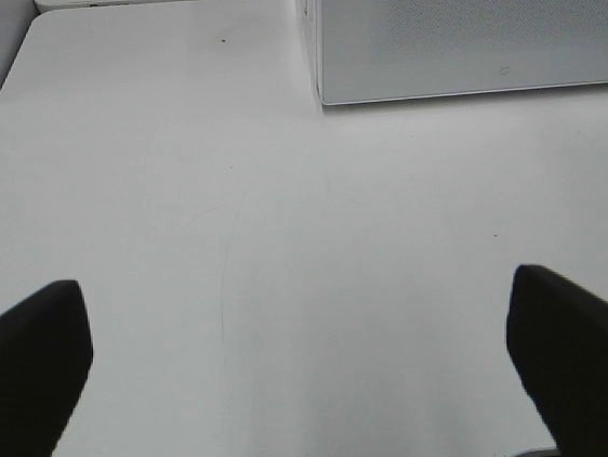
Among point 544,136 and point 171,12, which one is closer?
point 544,136

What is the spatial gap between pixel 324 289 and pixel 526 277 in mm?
299

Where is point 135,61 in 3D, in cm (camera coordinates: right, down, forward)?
(-19.4, -19.2, 60.5)

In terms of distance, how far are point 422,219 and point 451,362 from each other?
0.403ft

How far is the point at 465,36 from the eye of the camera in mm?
469

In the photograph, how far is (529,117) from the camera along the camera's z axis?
1.683 ft

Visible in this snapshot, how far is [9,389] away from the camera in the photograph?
3.65 inches

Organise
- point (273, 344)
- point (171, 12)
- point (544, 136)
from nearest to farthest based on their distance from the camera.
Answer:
1. point (273, 344)
2. point (544, 136)
3. point (171, 12)

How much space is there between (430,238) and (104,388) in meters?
0.265

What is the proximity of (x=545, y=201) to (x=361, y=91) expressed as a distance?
0.627ft

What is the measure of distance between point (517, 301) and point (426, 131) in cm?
41.0

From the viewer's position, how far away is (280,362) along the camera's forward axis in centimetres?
37.7

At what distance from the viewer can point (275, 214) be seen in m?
0.456

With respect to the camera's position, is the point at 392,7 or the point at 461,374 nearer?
the point at 461,374

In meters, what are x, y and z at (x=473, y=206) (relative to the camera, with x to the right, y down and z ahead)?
(0.142, -0.019, 0.452)

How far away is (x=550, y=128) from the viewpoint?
0.502m

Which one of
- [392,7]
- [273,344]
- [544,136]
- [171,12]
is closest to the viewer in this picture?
[273,344]

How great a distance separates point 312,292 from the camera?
16.09 inches

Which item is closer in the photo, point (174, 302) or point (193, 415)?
point (193, 415)

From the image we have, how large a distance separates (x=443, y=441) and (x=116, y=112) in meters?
0.432

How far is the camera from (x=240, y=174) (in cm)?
48.7

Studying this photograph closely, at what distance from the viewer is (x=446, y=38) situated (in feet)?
1.539

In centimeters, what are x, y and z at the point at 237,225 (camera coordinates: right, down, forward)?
(-5.6, -0.2, 45.2)
